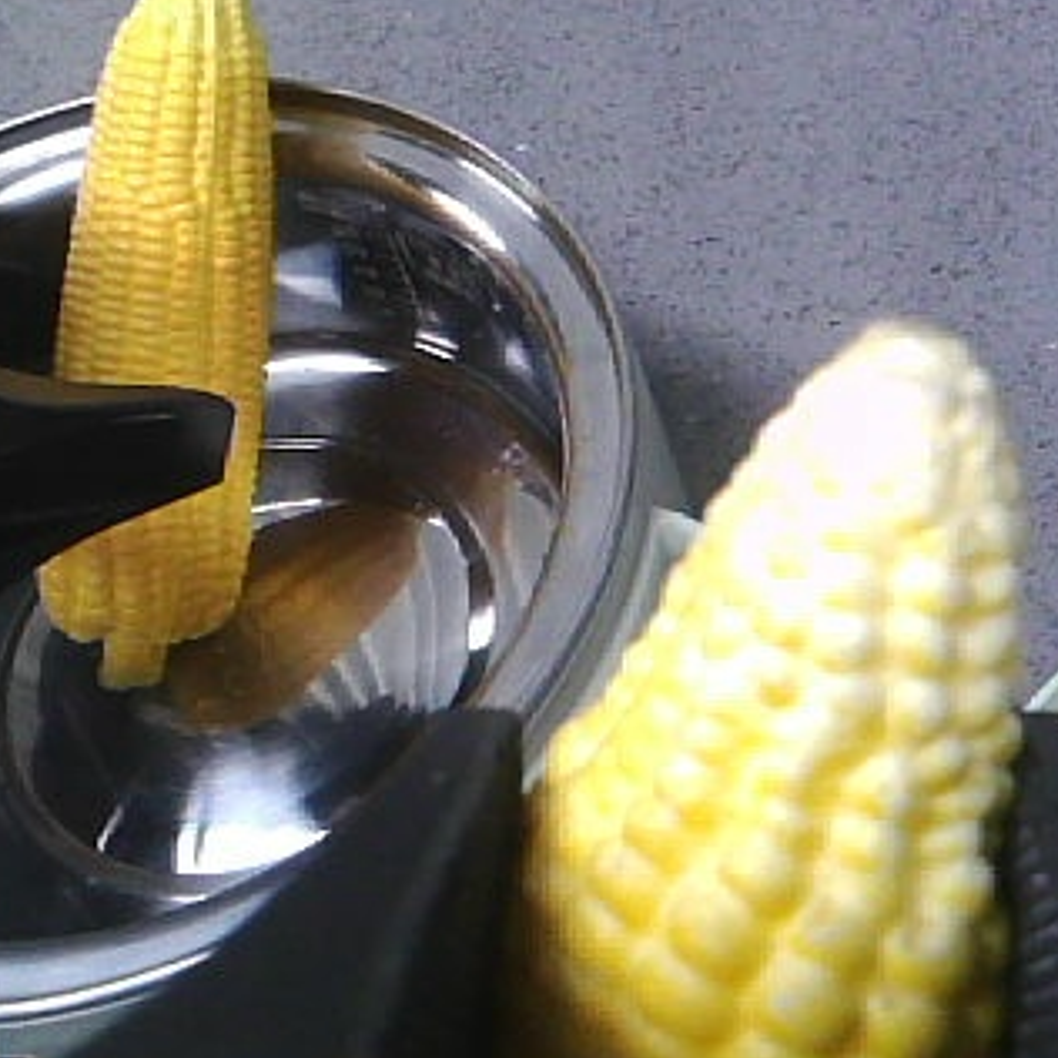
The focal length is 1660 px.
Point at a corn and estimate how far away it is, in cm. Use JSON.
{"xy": [754, 949], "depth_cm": 9.7}
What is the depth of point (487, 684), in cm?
33.7
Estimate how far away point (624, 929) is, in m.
0.100
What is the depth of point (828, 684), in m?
0.101
